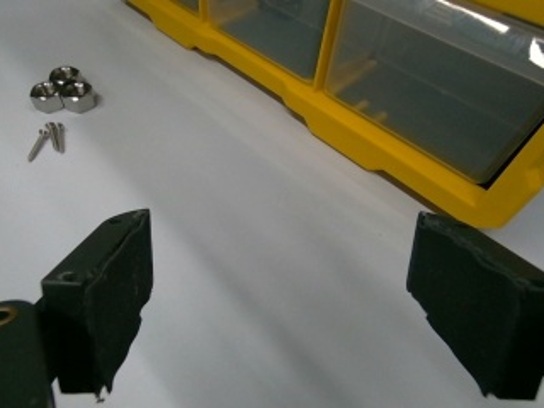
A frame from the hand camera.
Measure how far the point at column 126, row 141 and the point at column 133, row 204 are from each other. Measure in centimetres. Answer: 5.6 centimetres
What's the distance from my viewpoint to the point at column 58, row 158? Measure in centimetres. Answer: 23.0 centimetres
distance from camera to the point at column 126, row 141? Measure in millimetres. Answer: 243 millimetres
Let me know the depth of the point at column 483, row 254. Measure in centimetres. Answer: 7.9 centimetres
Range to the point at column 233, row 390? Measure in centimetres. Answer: 15.6 centimetres
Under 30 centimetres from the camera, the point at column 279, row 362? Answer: yes
